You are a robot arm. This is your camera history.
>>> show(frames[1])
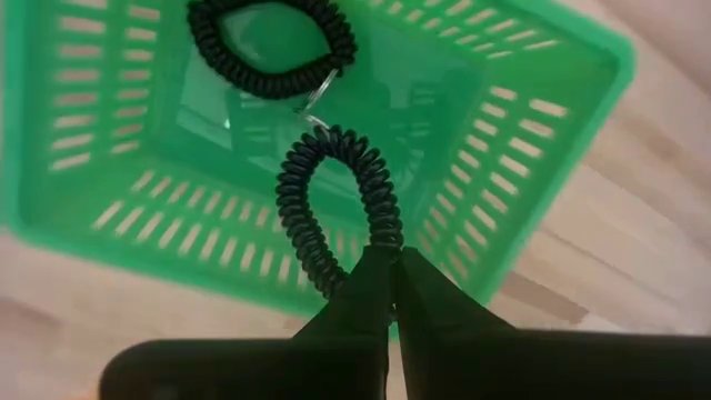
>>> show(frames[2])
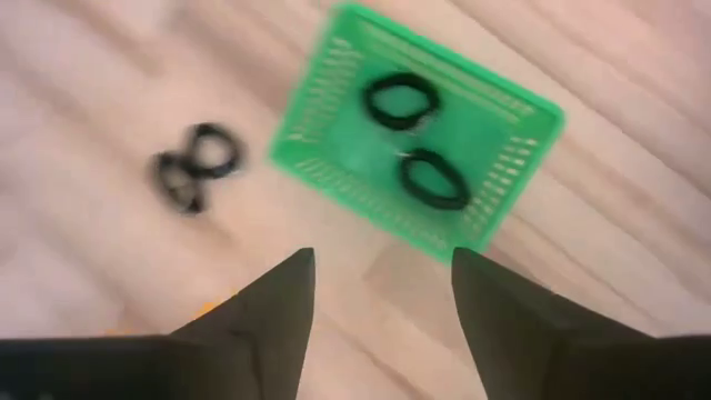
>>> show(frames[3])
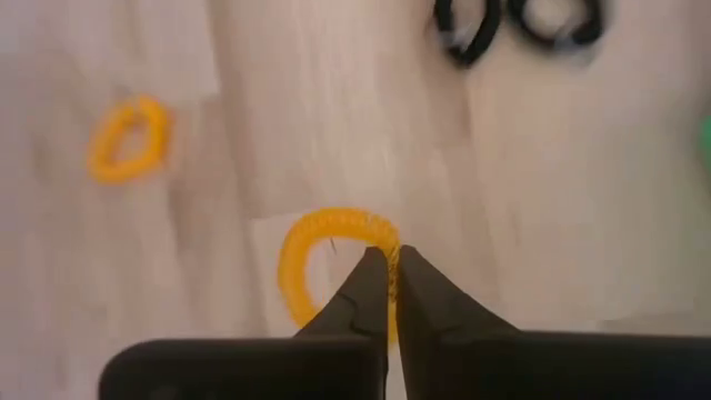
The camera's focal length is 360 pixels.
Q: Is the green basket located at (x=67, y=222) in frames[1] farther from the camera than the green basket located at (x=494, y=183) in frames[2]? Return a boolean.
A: False
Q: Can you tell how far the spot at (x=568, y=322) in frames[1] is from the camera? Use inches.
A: 8.3
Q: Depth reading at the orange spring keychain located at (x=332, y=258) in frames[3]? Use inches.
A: 8.2
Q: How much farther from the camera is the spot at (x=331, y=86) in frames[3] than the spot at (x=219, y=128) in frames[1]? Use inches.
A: 2.2
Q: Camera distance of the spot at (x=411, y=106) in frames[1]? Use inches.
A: 6.1
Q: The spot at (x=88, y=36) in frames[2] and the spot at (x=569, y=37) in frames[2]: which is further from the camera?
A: spot at (x=88, y=36) in frames[2]
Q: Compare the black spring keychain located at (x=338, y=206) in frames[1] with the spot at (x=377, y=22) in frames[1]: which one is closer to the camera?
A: spot at (x=377, y=22) in frames[1]
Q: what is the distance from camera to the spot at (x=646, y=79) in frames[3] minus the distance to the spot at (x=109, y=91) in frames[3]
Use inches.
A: -1.8
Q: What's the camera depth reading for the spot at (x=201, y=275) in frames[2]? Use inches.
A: 13.1
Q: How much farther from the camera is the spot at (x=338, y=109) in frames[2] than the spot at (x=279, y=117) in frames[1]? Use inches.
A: 5.1
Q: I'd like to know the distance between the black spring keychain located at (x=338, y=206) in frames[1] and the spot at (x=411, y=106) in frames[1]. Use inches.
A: 2.2
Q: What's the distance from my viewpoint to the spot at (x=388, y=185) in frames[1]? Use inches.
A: 4.3
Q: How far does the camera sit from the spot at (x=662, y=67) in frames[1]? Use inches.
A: 6.1
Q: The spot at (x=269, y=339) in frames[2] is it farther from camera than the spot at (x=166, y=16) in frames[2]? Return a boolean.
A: False
